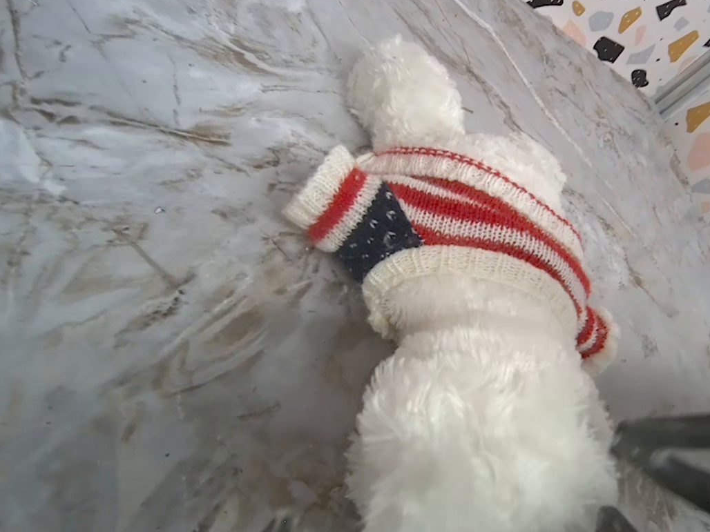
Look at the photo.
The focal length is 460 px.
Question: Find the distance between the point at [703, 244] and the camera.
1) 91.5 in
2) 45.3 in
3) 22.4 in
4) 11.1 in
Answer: 3

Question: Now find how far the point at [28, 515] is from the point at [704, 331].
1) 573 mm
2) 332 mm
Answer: 1

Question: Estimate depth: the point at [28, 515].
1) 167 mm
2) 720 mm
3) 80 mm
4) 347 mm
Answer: 1

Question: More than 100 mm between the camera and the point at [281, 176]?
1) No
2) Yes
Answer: 2

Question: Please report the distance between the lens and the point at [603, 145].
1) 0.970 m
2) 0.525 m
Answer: 2

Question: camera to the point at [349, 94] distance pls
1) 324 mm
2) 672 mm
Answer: 1

